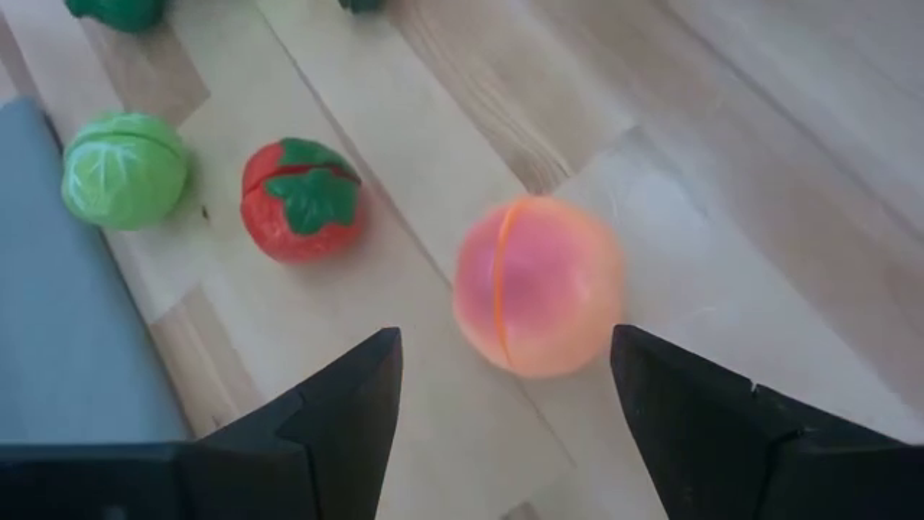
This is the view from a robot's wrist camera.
<question>is the robot hand on the right or left of the red strawberry at (x=301, y=198) in this shot?</question>
<answer>Right.</answer>
<question>Seen in this image, does the grey slab at (x=65, y=347) lie right or left of the gripper?</question>
<answer>Left.</answer>
<question>Determine whether the gripper lies to the right or left of the pale green cabbage at (x=124, y=168) in image coordinates.</question>
<answer>Right.</answer>
<question>vertically in the picture, does the red strawberry at (x=301, y=198) go down or up to reach the grey slab at (x=65, y=347)?</question>
<answer>Down.</answer>
<question>Down or up: in the picture, where is the pale green cabbage at (x=124, y=168) compared with the grey slab at (x=65, y=347)?</question>
<answer>Up.</answer>
